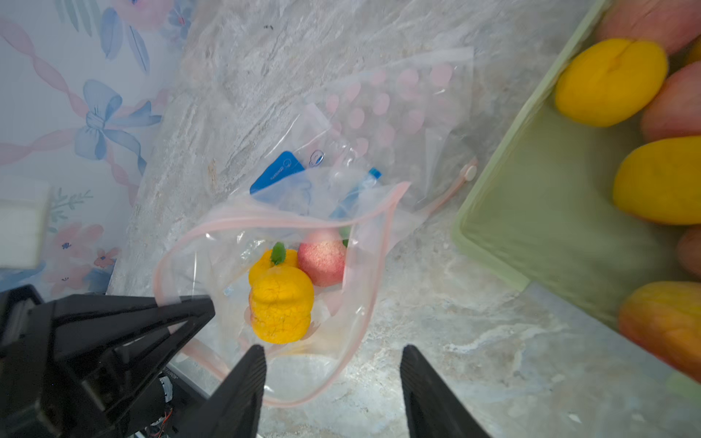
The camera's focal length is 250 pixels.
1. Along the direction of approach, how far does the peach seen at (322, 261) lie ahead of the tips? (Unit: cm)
Something like 15.0 cm.
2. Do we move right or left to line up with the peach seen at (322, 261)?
My answer: left.
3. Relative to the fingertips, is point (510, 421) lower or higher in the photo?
Point (510, 421) is lower in the photo.
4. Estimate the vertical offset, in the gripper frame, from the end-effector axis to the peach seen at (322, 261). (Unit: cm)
Move 6.4 cm down.
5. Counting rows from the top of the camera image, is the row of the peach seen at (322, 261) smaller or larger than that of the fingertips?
The row number is smaller for the peach seen at (322, 261).
